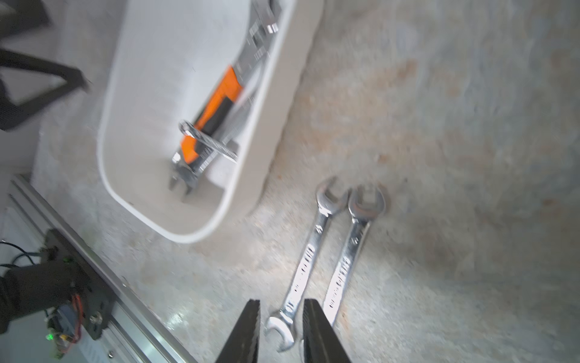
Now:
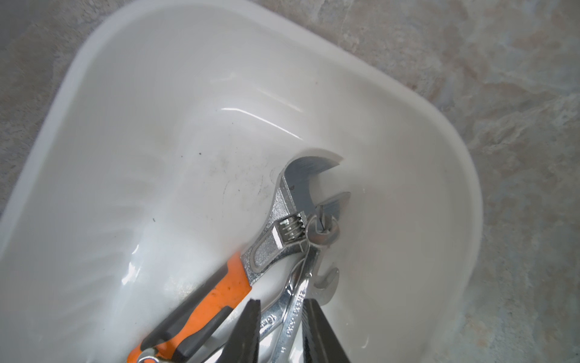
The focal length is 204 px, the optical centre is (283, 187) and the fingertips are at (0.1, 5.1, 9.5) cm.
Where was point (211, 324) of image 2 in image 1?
[218, 111]
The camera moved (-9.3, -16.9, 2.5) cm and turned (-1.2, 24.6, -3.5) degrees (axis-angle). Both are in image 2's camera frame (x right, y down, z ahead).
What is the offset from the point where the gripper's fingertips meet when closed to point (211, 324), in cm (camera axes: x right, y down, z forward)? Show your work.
In image 1: (218, 111)
Lens distortion: small
With the camera's turn undone = (218, 111) rotated by (1.2, -24.6, 3.5) degrees = (103, 76)
Shift in y = 76 - 324 = -248 px
Pixels from centre = 76 - 187 = -111 px
Depth = (focal length * move down - pixels from centre * move ahead) / shift = (204 * (-16.9) - (-111) * 2.5) / (-248) = (-3447.6 - (-277.5)) / (-248) = -3170.1 / (-248) = 12.8 cm
Right of the camera ~ -4.6 cm
Down from the camera ~ 8.0 cm
From the fingertips = (right, down, depth) - fingertips = (-4.6, 8.0, 12.8) - (0.1, 5.1, 9.5) = (-4.7, 2.9, 3.3) cm
If I closed now, would that point be between the fingertips? no
